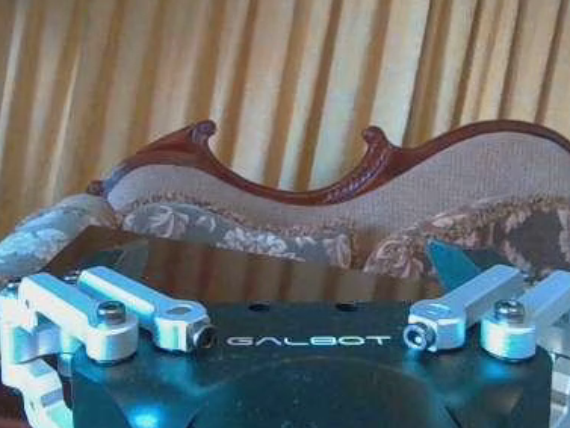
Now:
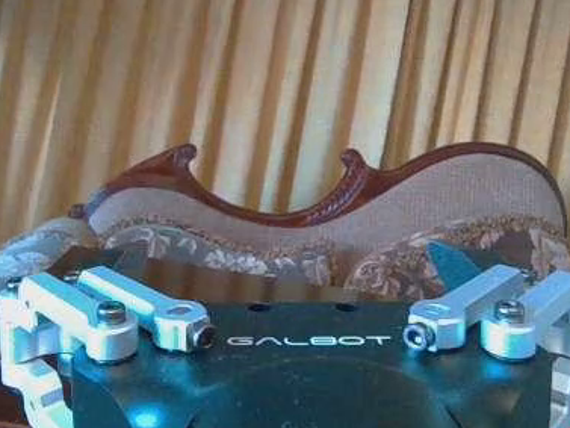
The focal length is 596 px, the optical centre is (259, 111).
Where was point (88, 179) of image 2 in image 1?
[107, 154]
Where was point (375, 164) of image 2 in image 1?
[398, 141]
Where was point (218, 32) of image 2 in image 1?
[238, 6]
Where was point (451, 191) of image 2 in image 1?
[476, 169]
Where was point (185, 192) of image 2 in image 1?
[204, 169]
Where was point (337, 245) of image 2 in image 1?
[359, 224]
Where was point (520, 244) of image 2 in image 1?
[548, 225]
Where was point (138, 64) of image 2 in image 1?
[156, 39]
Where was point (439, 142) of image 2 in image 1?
[463, 120]
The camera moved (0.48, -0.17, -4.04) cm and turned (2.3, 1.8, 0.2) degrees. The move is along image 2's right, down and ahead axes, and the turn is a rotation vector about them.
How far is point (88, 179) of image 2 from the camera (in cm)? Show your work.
Match in image 1: (107, 154)
Lens distortion: small
With the camera's turn undone = (107, 154) rotated by (-2.3, -1.8, -0.2) degrees = (86, 179)
Disparity in x = 86 - 88 = -2 px, too small to triangulate
Depth by eye ~ 250.8 cm
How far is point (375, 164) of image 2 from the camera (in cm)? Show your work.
Match in image 1: (398, 141)
Lens distortion: small
With the camera's turn undone = (398, 141) rotated by (-2.3, -1.8, -0.2) degrees = (379, 164)
Disparity in x = 379 - 375 = 4 px, too small to triangulate
Depth by eye ~ 252.6 cm
